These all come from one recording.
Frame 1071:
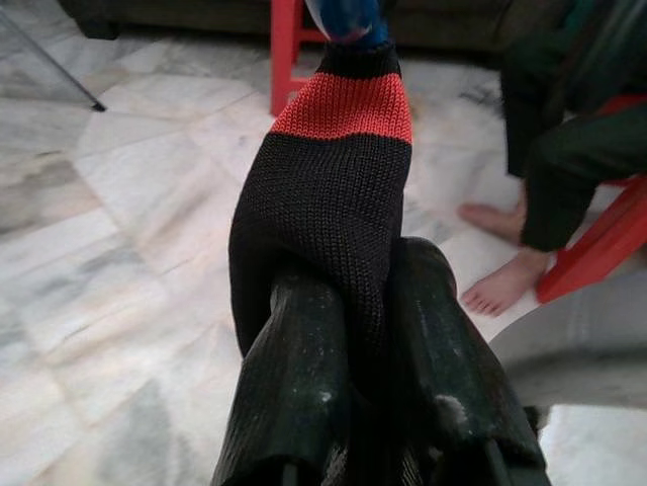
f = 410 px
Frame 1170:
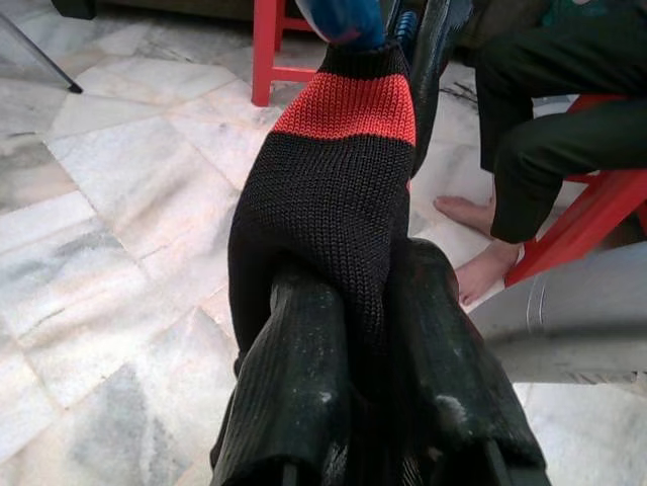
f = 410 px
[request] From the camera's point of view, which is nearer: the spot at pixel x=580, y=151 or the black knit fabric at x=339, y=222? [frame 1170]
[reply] black knit fabric at x=339, y=222
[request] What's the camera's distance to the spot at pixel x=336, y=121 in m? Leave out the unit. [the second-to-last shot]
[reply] 0.091
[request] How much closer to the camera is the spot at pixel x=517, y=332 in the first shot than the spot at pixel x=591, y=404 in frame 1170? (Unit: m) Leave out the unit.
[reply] 0.409
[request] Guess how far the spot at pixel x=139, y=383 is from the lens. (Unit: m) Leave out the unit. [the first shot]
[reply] 0.805
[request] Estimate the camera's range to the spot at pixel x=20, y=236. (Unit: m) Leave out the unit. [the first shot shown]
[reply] 1.004
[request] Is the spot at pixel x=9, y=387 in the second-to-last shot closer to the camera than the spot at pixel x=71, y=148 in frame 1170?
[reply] Yes.
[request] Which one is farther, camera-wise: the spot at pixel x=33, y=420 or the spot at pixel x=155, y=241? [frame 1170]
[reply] spot at pixel x=155, y=241
